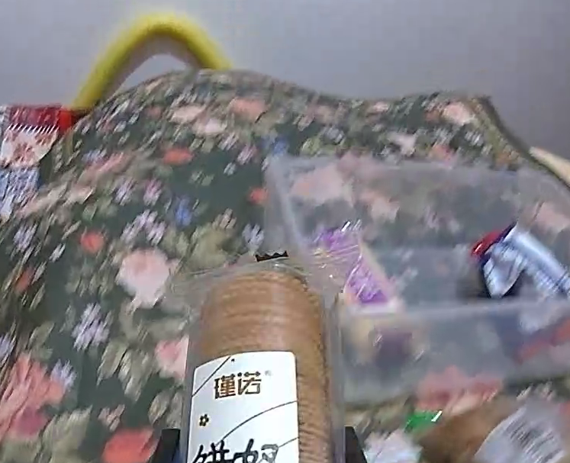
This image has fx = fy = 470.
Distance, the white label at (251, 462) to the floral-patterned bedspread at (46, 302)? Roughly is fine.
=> Roughly 23 cm
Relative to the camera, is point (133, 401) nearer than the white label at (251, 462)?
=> No
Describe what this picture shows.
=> A clear-wrapped stack of round brown biscuits with a white label is held in front of a dark floral cloth, with a clear plastic tray holding small wrapped items behind it.
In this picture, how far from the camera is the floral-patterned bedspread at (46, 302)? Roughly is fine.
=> Roughly 27 cm
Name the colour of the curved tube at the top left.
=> Yellow
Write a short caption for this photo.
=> Packaged biscuits above a floral cloth
